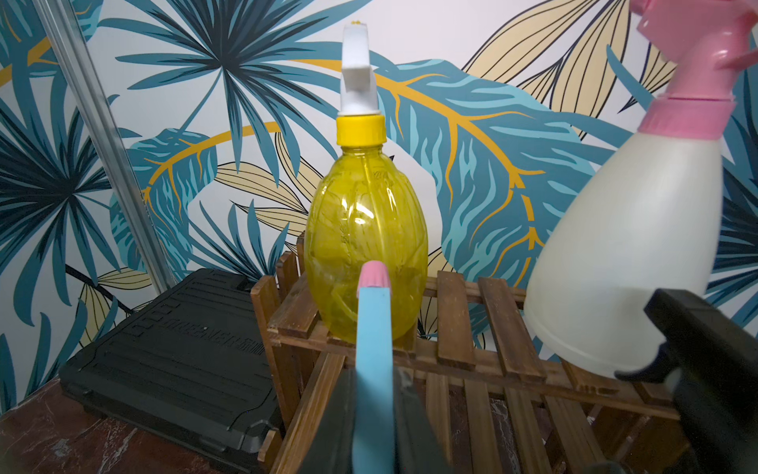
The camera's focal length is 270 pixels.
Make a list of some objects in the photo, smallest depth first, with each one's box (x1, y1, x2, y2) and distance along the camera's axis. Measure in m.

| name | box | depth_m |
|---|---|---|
| white pink spray bottle | [524, 0, 758, 377] | 0.140 |
| yellow spray bottle | [304, 23, 428, 343] | 0.156 |
| brown wooden rack | [251, 252, 688, 474] | 0.270 |
| black plastic case | [60, 269, 283, 473] | 0.394 |

